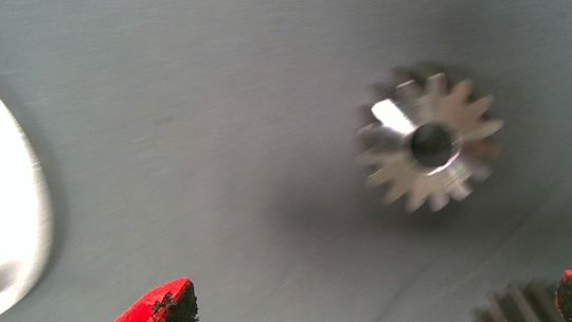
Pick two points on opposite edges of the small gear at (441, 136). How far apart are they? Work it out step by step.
True span ≈ 4.2 cm
Endpoints: (372, 167), (486, 117)
Apparent span = √((486 − 372)² + (167 − 117)²) = 124 px
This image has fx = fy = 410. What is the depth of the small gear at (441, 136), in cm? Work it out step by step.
Depth = focal length × true span ÷ apparent span = 410 × 4.2 ÷ 124 = 13.9 cm
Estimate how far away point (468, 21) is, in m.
0.134
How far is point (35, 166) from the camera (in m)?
0.139
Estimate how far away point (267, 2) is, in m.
0.129
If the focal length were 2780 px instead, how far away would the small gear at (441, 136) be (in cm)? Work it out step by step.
Depth = focal length × true span ÷ apparent span = 2780 × 4.2 ÷ 124 = 94.2 cm
